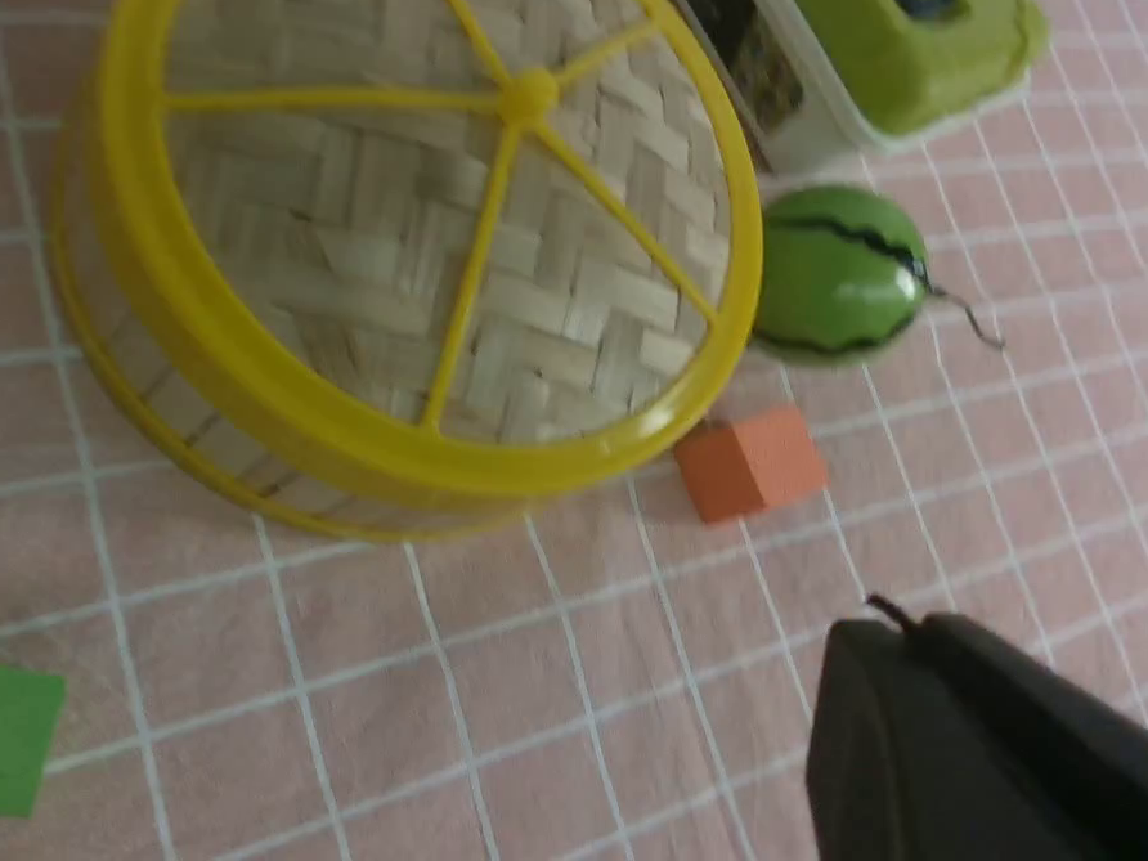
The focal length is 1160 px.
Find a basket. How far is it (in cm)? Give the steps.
Pixel: (131, 373)
Edges: (48, 238), (762, 238)
Apparent size = 762 - 48 = 714 px
Real size ≈ 22.5 cm
Depth = focal length × real size / apparent size = 1160 × 22.5 / 714 = 36.6 cm
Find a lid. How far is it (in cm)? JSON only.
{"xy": [440, 219], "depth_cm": 31.8}
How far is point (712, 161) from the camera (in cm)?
38.5
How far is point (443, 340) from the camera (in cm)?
31.1
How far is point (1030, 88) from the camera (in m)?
0.659
